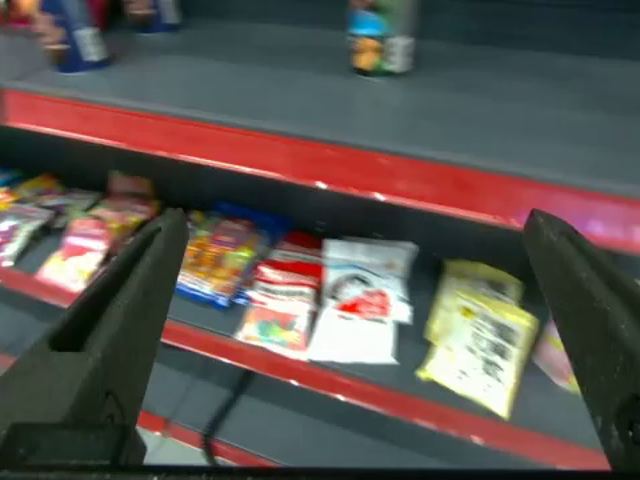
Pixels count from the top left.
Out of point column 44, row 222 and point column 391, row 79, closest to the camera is point column 391, row 79.
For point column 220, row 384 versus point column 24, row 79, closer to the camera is point column 24, row 79.
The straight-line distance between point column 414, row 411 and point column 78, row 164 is 91 centimetres.
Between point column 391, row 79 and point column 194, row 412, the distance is 90 centimetres.
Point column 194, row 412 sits 106 centimetres from the camera.
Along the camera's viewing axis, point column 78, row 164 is 104 centimetres out.
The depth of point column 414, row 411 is 67 centimetres.
